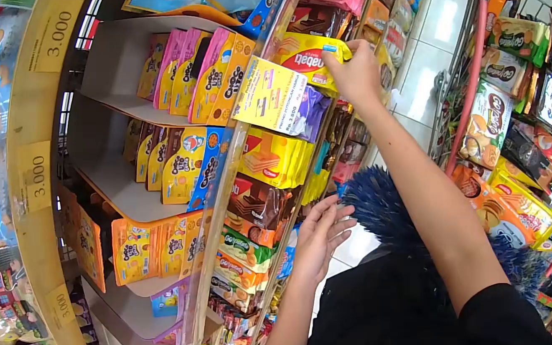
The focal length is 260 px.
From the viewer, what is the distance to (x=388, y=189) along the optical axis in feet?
1.22

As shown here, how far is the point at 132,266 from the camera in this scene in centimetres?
29.2

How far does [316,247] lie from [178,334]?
0.30 meters

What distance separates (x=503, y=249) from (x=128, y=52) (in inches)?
27.38

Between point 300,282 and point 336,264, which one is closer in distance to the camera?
point 300,282

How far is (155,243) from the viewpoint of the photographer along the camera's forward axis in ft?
1.02

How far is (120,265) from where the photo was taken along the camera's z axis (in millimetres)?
276

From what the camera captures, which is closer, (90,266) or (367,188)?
(90,266)

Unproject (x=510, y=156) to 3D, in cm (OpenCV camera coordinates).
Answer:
(37.7, -4.1, 29.2)

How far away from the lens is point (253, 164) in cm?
45.6

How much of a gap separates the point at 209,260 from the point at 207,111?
228mm

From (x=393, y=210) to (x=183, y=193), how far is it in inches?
12.24

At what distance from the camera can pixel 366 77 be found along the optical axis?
0.32m

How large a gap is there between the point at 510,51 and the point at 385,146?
289mm

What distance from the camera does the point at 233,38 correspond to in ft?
0.84

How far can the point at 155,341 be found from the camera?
1.055ft

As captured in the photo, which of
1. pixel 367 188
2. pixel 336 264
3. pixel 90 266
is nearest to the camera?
pixel 90 266

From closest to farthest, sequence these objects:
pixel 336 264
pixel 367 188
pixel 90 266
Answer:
1. pixel 90 266
2. pixel 367 188
3. pixel 336 264

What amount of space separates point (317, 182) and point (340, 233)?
359 millimetres

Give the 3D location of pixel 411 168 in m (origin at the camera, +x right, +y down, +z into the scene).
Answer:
(0.155, -0.007, 0.270)

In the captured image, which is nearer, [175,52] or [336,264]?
[175,52]

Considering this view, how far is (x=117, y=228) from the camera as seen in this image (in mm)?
258

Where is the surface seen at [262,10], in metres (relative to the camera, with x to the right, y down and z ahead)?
(-0.019, -0.188, 0.256)
